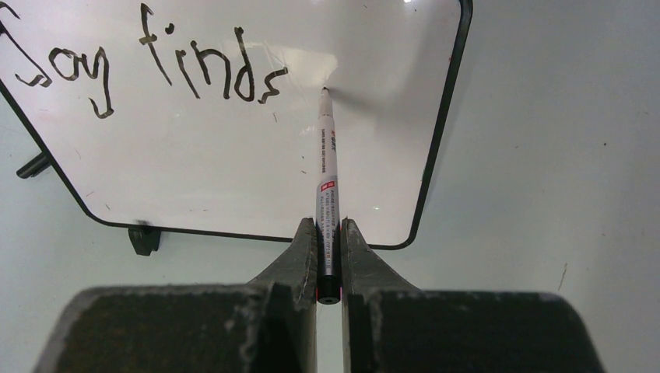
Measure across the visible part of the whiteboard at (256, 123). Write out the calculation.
Real span ≈ 29.9 cm
Opposite edges: (25, 123), (443, 123)
Span in the image = 443 - 25 = 418 px
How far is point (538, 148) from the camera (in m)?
0.311
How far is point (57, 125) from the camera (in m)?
0.243
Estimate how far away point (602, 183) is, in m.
0.302
